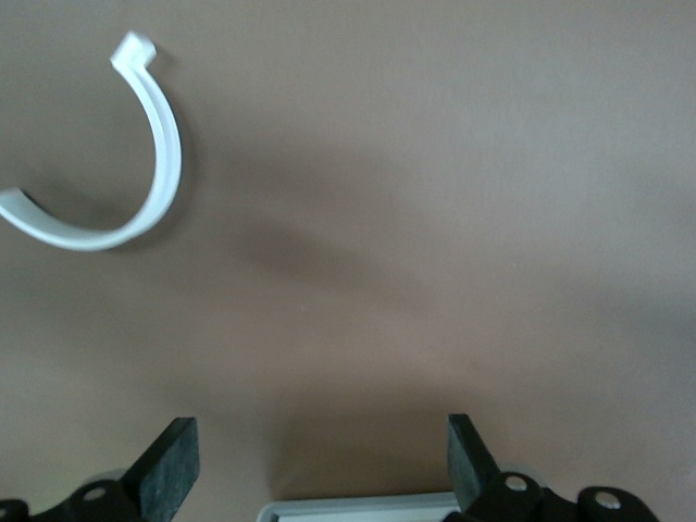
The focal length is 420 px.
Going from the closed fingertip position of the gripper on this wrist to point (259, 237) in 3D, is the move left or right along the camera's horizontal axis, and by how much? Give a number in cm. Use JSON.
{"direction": "left", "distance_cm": 6.4}

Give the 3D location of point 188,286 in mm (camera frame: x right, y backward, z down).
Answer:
(-139, -358, 18)

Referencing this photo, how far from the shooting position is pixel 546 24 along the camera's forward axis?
279 mm

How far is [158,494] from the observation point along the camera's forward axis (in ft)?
0.392

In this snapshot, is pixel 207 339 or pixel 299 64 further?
pixel 207 339

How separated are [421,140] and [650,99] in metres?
0.158

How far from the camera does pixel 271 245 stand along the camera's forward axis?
0.341 m

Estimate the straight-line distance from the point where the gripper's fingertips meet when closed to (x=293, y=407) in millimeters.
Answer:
240

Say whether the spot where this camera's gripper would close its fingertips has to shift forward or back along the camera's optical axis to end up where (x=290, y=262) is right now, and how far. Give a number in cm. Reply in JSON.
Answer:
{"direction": "forward", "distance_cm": 18.0}

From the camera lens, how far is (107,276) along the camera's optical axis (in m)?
0.360

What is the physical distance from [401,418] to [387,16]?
1.066ft

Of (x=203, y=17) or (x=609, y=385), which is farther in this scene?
(x=609, y=385)

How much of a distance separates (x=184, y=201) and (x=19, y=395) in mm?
272

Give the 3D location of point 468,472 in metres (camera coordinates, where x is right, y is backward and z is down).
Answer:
(0.034, -0.122, 0.060)

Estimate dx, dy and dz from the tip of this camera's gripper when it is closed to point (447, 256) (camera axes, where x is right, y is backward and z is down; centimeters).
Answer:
(8.6, -16.9, -7.0)

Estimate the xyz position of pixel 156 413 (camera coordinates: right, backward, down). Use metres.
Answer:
(-0.188, -0.403, 0.143)

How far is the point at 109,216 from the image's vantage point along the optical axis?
343 mm

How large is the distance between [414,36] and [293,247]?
17.7 centimetres

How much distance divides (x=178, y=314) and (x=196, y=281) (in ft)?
0.123

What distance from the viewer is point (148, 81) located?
0.300 m

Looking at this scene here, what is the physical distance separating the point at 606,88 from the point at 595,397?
0.823 feet

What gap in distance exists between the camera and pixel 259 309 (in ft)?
1.181

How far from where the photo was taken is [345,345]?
0.365 meters

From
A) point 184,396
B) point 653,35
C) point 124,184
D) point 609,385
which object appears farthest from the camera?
point 184,396

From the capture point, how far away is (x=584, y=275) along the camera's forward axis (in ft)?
1.083

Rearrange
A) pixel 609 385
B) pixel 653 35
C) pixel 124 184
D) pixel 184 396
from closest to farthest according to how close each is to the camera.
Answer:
pixel 653 35
pixel 124 184
pixel 609 385
pixel 184 396
